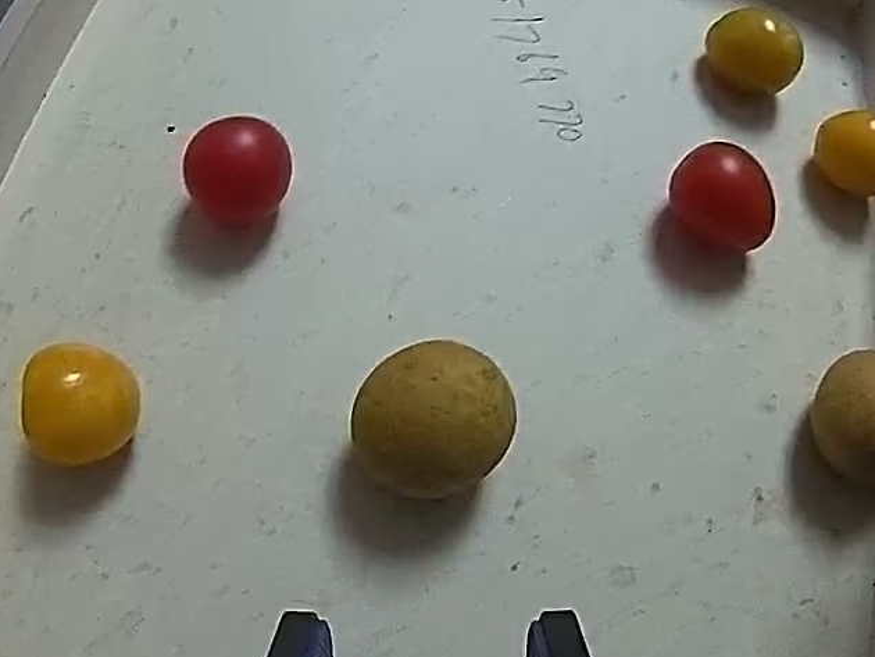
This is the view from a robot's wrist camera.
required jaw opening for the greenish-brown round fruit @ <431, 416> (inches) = 1.1
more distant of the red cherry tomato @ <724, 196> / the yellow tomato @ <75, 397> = red cherry tomato
